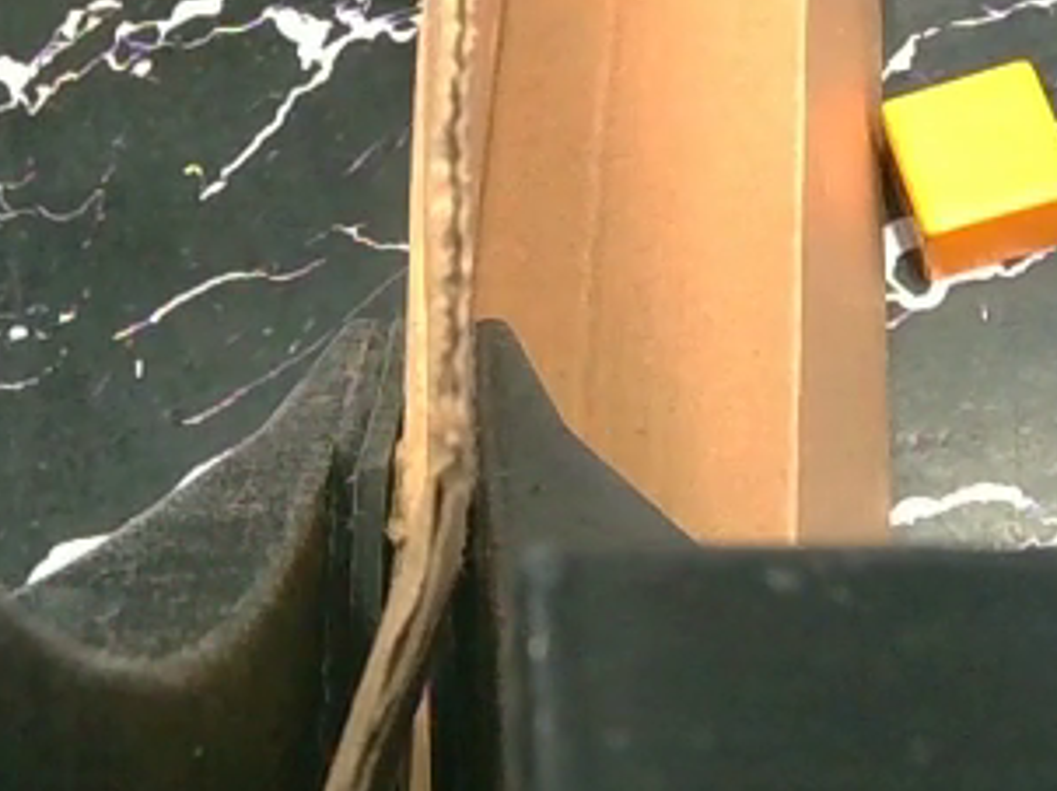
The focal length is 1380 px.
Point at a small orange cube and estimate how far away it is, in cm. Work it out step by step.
Pixel: (985, 166)
Endpoints: (949, 78), (1005, 262)
Span in pixels = √((1005 − 949)² + (262 − 78)²) = 192 px
Physical span ≈ 3.8 cm
Depth = focal length × physical span ÷ span in pixels = 1380 × 3.8 ÷ 192 = 27.3 cm
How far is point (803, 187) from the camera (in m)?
0.211
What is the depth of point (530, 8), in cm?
22.5
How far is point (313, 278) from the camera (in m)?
0.316
